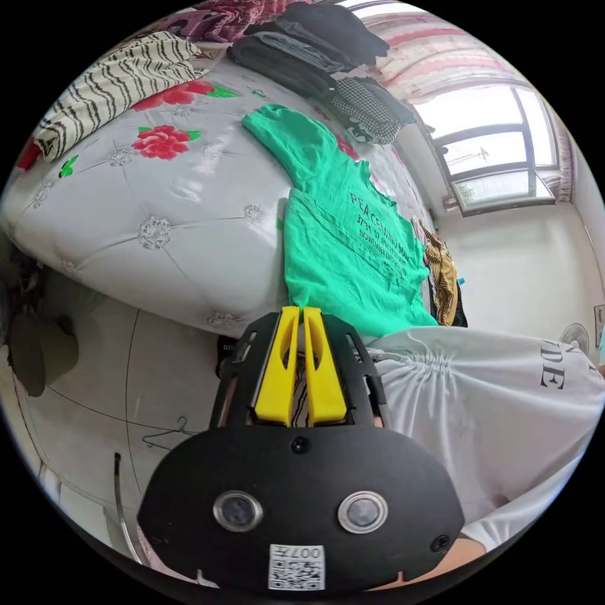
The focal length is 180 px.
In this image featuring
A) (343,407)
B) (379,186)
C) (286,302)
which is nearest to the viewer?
(343,407)

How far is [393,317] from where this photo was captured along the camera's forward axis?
0.402m

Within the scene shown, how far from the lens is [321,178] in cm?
29.7

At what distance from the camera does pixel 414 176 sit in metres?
1.438

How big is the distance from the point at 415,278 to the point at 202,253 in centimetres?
69.8

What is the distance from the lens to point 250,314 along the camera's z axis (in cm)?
19.9

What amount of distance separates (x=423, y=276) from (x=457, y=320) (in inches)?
22.90

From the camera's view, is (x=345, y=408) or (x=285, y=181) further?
(x=285, y=181)

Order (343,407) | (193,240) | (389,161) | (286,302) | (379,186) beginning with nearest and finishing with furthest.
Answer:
(343,407)
(193,240)
(286,302)
(379,186)
(389,161)

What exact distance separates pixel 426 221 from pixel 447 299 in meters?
0.992

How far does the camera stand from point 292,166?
248 millimetres

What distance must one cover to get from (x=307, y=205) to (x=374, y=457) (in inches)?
11.89

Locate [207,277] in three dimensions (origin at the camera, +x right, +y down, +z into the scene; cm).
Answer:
(-9.7, -3.0, 16.2)

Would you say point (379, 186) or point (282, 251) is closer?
point (282, 251)

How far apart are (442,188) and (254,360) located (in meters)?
2.593

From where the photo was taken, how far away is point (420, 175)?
1.407m

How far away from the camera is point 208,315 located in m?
0.177

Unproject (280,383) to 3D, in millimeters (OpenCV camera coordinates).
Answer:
(-11, 33, 72)

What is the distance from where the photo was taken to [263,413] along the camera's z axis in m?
0.060

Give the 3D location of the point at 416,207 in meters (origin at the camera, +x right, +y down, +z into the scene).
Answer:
(0.876, -0.780, 1.087)

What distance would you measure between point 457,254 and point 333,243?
2.373 metres

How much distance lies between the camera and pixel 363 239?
37.0cm
